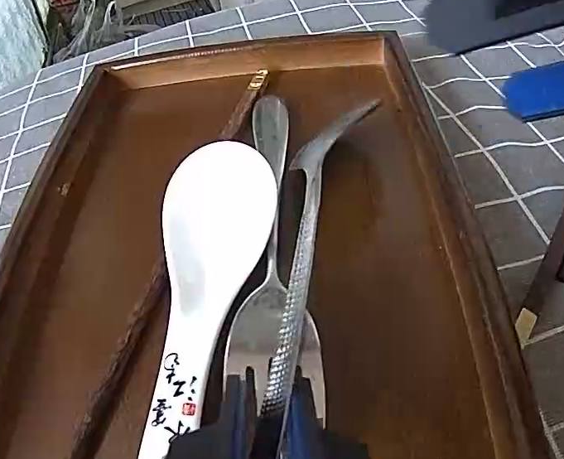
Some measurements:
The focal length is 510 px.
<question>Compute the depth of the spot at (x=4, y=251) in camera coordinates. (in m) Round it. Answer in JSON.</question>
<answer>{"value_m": 0.17}</answer>
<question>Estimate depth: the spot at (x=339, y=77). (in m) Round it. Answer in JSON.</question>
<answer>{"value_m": 0.26}</answer>
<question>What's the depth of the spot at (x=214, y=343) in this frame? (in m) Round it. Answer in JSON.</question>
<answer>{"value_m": 0.14}</answer>
